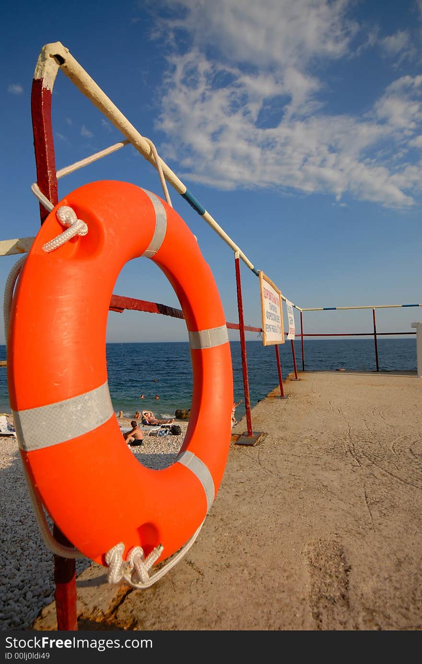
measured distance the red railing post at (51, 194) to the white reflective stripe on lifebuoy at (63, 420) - 437 mm.
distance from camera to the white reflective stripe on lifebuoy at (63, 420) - 663 mm.
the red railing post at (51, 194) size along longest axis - 1076 mm.
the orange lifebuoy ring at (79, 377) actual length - 668 mm.
